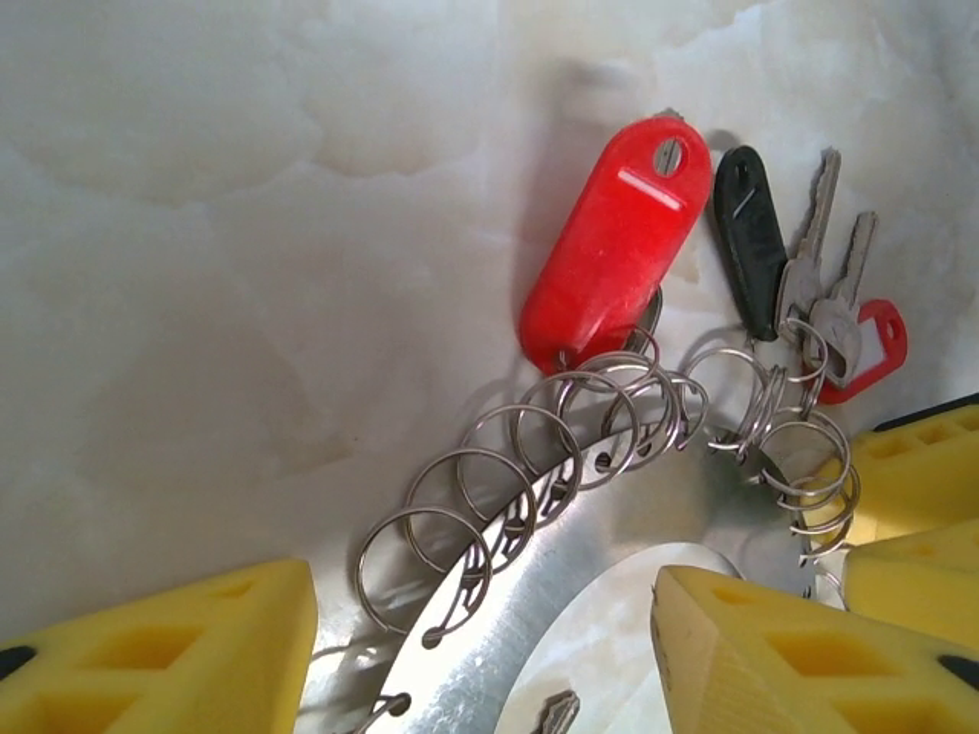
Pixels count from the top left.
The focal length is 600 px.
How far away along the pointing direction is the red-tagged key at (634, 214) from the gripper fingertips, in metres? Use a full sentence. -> The forward offset of the red-tagged key at (634, 214) from the gripper's fingertips along the tool axis is 0.035 m.
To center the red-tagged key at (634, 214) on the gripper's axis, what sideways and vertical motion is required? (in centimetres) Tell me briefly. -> It's 2.5 cm right and 5.1 cm up.
